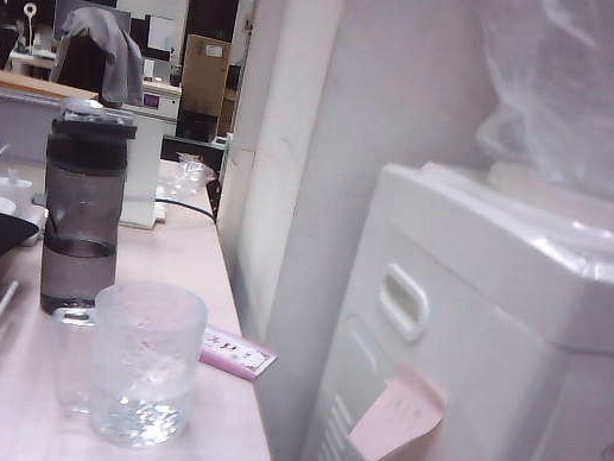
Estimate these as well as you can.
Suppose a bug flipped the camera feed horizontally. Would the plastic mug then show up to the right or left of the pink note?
right
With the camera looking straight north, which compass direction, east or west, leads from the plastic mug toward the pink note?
east
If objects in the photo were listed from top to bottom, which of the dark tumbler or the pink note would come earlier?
the dark tumbler
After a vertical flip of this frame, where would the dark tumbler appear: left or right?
left
